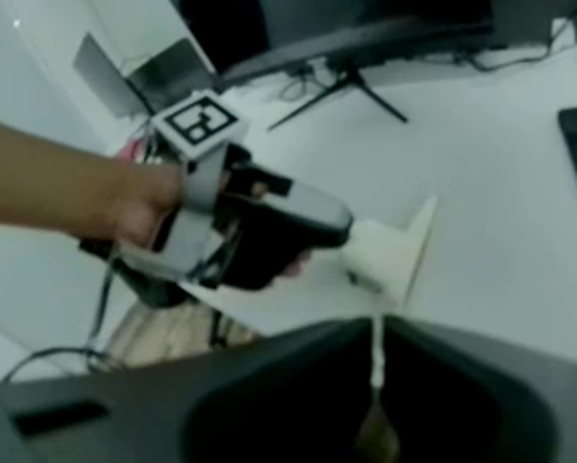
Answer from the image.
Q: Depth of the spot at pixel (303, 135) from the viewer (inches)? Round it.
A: 22
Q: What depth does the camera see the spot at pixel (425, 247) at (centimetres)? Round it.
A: 28
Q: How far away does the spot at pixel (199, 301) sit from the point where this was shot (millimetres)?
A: 1652
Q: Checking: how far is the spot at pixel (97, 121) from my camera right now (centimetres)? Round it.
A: 167
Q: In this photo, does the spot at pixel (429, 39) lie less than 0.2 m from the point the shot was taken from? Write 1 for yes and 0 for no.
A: 0
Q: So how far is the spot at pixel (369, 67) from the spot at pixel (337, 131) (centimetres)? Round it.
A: 25
